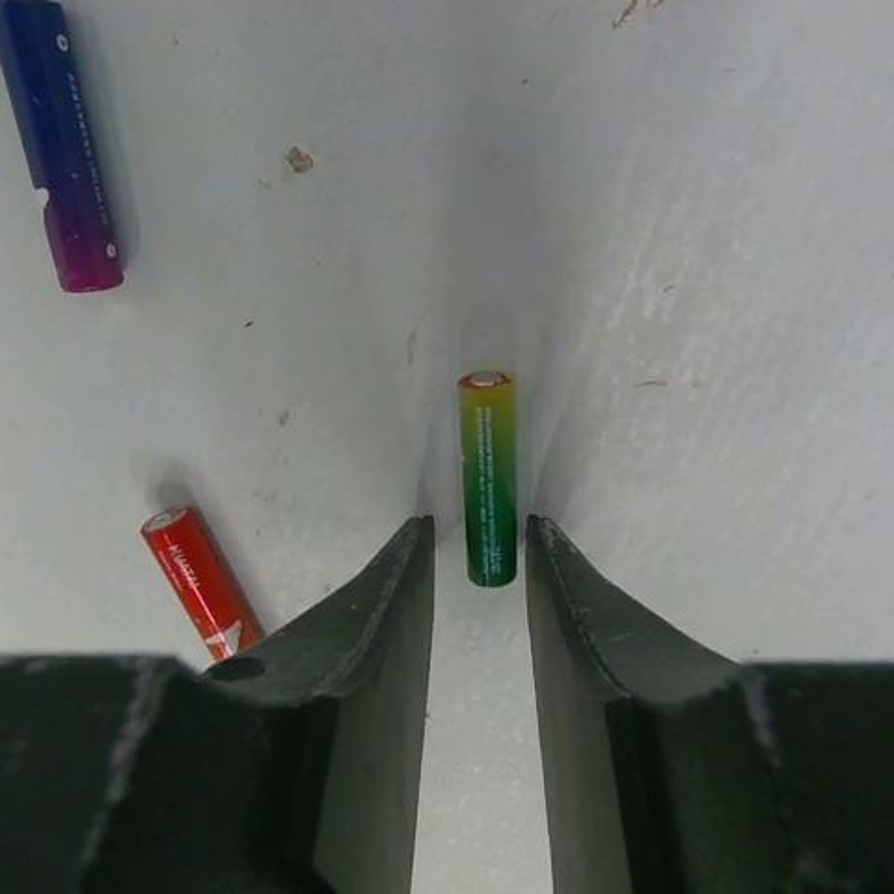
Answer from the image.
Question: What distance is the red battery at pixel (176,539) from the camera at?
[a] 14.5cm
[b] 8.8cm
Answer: [a]

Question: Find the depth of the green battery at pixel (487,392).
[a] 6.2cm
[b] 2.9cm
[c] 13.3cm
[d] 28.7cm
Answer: [c]

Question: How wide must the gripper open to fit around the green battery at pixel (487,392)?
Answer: 1.0cm.

